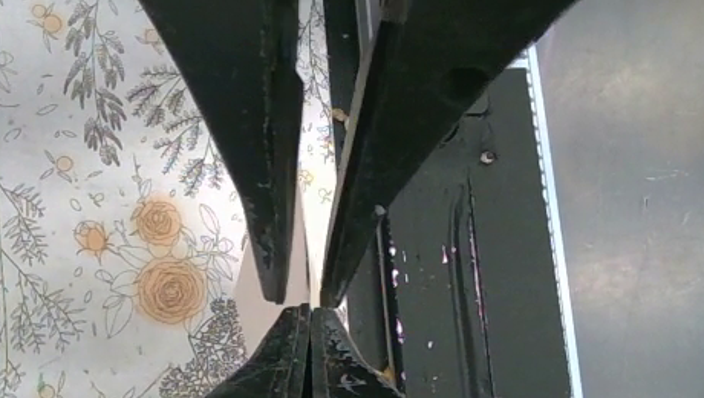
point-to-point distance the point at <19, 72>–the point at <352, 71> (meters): 0.212
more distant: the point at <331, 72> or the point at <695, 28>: point at <695, 28>
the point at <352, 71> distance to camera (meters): 0.460
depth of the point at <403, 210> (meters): 0.438
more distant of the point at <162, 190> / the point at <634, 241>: point at <634, 241>
